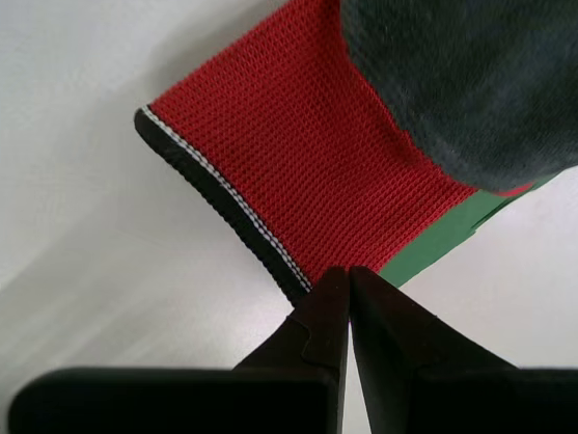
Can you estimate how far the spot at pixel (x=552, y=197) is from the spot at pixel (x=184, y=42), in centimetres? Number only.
12.9
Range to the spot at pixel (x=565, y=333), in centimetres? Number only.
15.5
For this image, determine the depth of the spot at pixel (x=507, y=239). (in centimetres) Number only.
14.0
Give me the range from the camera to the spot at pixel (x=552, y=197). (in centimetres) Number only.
13.6
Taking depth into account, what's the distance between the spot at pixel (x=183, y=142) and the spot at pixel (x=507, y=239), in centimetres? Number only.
11.4
